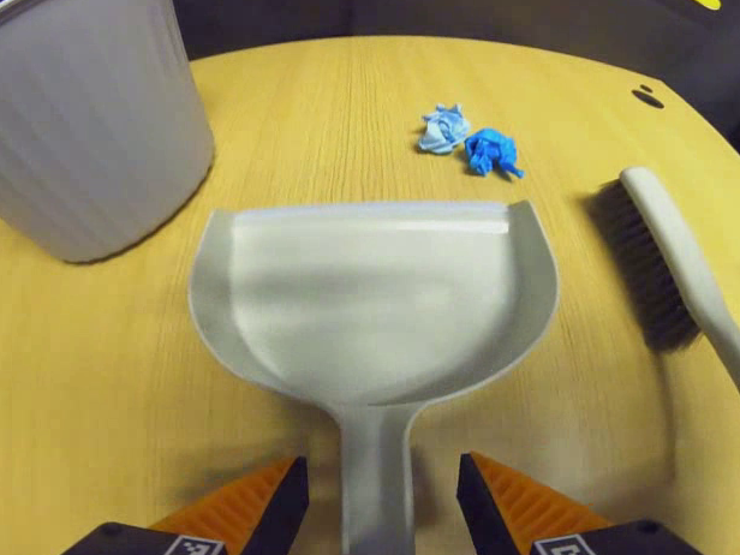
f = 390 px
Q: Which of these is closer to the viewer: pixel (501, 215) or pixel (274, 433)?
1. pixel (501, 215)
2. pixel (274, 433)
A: 2.
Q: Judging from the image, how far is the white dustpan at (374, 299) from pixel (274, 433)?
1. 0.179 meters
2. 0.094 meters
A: 2.
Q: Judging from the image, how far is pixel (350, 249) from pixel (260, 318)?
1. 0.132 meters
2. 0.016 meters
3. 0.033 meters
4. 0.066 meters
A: 4.
